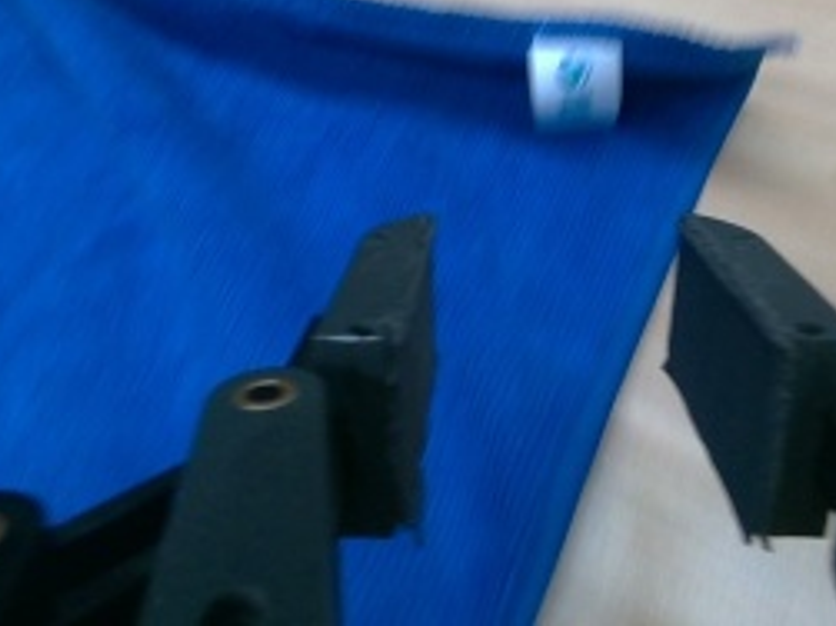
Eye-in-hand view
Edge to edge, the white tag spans 0.9 inches.
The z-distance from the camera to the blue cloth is 8.1 inches.
